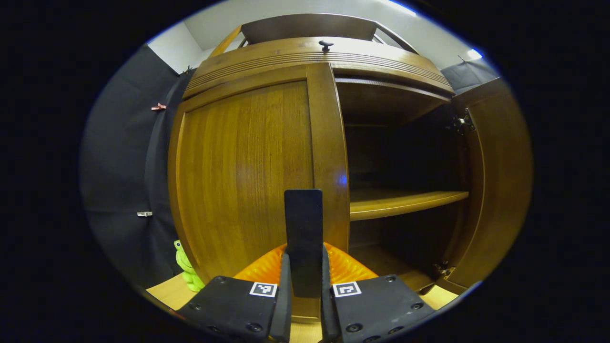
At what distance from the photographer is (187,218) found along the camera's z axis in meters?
0.19

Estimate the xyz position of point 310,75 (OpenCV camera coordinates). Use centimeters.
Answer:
(1.0, -16.1, 17.8)

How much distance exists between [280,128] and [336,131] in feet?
0.23

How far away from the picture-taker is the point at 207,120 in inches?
7.53

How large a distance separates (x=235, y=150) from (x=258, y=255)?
0.17m

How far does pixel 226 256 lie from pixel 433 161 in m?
0.50

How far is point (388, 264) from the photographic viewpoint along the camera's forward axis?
0.36m

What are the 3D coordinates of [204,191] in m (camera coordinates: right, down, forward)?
(-0.149, 0.030, 0.192)

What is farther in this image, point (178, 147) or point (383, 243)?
point (383, 243)

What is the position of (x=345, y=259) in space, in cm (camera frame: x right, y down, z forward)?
(3.3, 7.8, 10.2)

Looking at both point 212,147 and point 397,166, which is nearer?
point 212,147

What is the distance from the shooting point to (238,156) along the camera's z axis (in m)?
0.19

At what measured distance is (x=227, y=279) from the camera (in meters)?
0.06

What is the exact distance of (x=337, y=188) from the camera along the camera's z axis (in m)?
0.17

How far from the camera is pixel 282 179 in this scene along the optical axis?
0.19 metres

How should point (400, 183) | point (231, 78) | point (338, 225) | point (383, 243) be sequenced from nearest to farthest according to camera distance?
point (338, 225)
point (231, 78)
point (400, 183)
point (383, 243)

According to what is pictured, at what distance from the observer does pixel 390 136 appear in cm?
50.3

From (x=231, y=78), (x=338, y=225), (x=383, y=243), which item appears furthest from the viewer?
(x=383, y=243)

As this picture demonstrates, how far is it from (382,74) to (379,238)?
664mm

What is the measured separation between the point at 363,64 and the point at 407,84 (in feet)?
0.31

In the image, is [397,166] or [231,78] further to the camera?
[397,166]

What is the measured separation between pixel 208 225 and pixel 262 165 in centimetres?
14.4

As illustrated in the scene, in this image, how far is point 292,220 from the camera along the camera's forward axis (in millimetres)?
135
